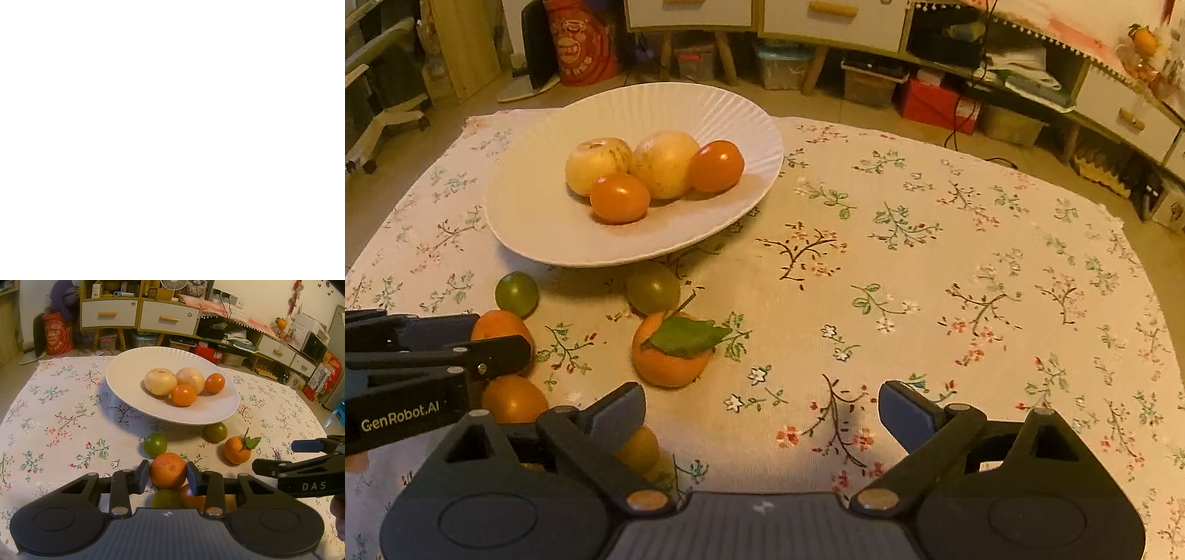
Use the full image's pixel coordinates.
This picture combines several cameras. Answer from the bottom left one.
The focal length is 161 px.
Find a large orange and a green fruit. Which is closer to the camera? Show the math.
Large orange: at (167, 469), depth ~ 13.8 cm
Green fruit: at (155, 444), depth ~ 17.5 cm
Depths: 13.8 < 17.5
Answer: large orange
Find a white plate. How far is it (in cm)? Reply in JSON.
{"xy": [133, 365], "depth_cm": 25.8}
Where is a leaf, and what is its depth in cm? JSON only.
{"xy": [253, 443], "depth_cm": 18.4}
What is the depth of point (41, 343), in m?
0.812
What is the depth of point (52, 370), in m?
0.259
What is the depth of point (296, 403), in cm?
37.2
